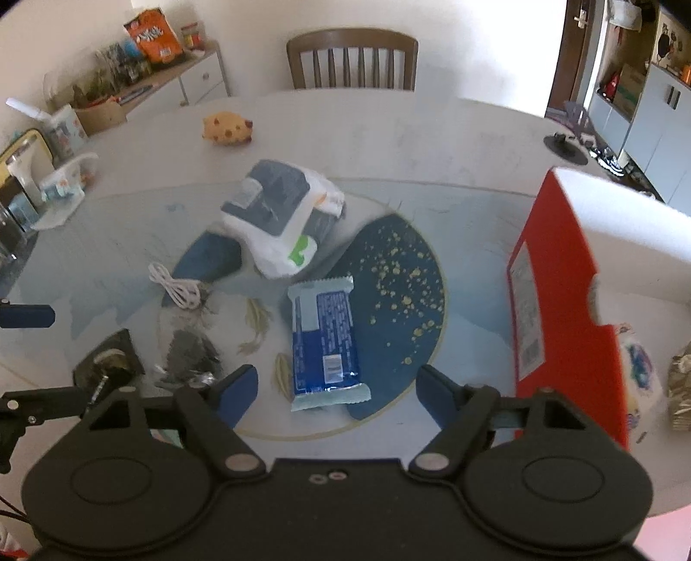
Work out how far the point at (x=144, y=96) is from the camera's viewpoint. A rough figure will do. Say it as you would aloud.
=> Sixty-three centimetres
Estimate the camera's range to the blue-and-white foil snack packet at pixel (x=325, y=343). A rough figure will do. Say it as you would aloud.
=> Twenty-two centimetres
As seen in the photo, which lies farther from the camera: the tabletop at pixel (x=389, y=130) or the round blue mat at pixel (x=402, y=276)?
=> The tabletop
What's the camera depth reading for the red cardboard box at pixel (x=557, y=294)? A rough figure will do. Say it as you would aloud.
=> Sixteen centimetres
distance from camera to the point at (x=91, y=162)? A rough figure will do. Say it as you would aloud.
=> Thirty-nine centimetres
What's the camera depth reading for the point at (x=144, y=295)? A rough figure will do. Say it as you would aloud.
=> Twenty-seven centimetres
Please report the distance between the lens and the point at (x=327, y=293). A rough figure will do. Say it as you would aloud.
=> Twenty-four centimetres
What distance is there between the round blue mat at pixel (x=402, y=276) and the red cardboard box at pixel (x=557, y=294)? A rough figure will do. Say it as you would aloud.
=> Thirteen centimetres
